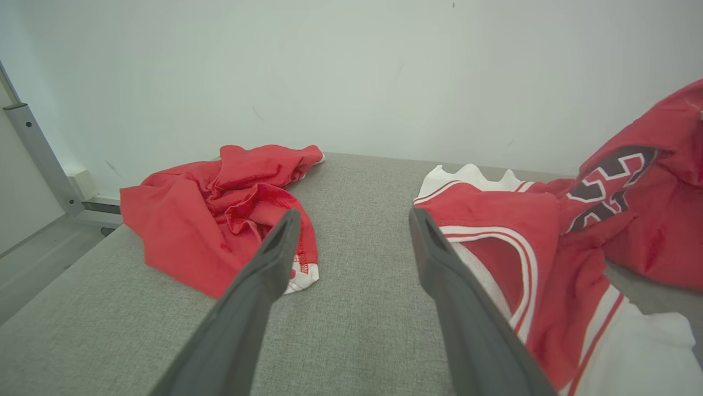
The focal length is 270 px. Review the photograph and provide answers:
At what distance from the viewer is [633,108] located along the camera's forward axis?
0.52 m

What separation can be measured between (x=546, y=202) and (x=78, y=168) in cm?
110.3

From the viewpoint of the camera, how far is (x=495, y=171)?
17.04 inches

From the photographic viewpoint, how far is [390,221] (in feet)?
0.95

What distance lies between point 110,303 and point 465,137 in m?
0.64

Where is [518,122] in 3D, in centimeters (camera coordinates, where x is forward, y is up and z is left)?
(56.5, 18.8, -35.6)

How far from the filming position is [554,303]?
0.20 m

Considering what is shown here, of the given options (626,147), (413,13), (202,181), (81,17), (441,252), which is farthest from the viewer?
(81,17)

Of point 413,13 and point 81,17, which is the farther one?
point 81,17

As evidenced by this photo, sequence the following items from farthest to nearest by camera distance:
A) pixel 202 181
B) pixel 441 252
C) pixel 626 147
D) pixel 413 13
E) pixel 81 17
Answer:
pixel 81 17
pixel 413 13
pixel 202 181
pixel 626 147
pixel 441 252

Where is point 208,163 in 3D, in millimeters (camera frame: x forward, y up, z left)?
(324, 57, 177)

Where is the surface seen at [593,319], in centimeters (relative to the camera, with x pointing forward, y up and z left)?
(19.4, -8.3, -18.2)

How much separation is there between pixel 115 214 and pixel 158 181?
0.60 meters

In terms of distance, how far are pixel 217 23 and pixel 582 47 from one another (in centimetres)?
71.9

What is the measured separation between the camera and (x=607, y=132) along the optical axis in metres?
0.55

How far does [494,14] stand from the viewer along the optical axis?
475 millimetres

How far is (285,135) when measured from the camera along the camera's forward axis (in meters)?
0.63

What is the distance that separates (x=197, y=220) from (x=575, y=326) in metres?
0.31

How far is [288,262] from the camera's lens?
0.296 feet

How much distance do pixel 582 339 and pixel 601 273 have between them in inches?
2.90

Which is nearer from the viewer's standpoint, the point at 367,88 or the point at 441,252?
the point at 441,252

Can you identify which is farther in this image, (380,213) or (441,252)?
(380,213)

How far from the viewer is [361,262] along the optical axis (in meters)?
0.24
